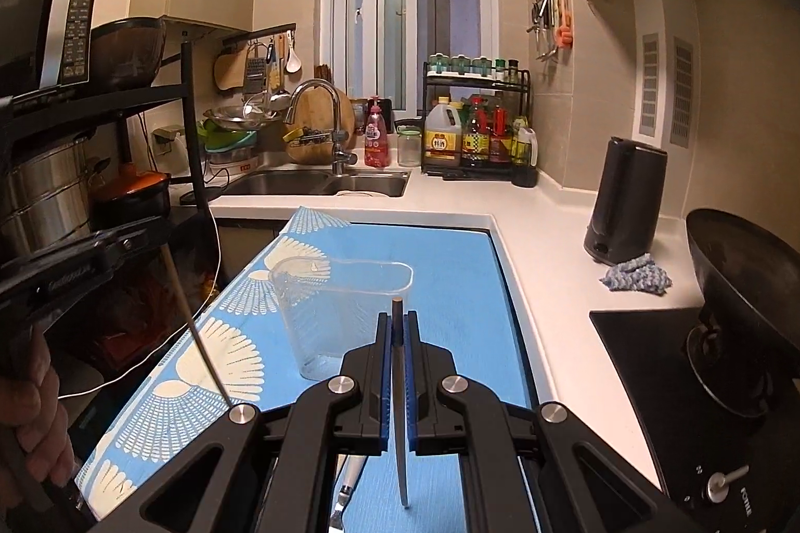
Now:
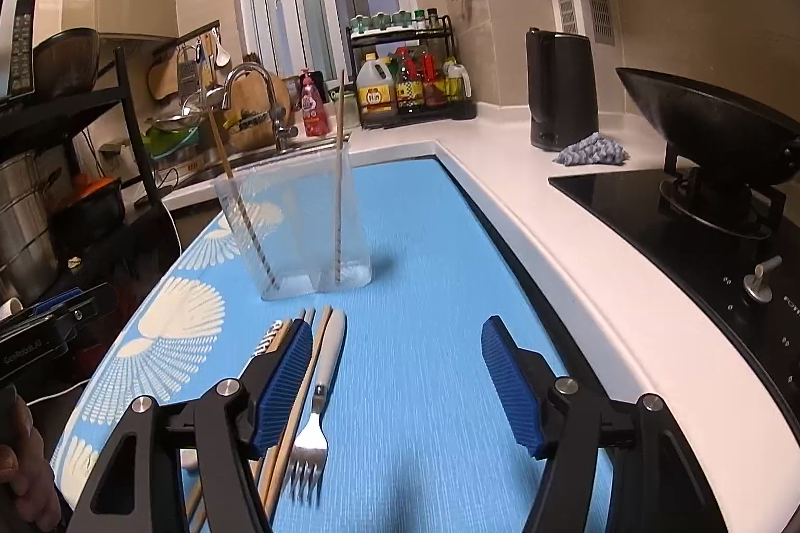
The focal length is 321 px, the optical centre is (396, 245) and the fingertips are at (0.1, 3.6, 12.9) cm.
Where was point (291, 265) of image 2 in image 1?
[332, 343]
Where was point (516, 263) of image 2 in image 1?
[535, 394]
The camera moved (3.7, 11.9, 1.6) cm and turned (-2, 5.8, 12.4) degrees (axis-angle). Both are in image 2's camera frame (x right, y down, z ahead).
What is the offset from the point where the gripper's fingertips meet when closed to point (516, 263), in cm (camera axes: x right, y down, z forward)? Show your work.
In image 1: (535, 394)
Lens distortion: too large to triangulate
Depth by eye ≈ 34.5 cm
Right of the camera ≈ 13.6 cm
Down from the camera ≈ 2.1 cm
From the fingertips = (right, down, depth) − fingertips = (13.6, 2.1, 34.5) − (0.1, 3.6, 12.9) = (13.5, -1.5, 21.6) cm
Would the fingertips close on that exact spot? no
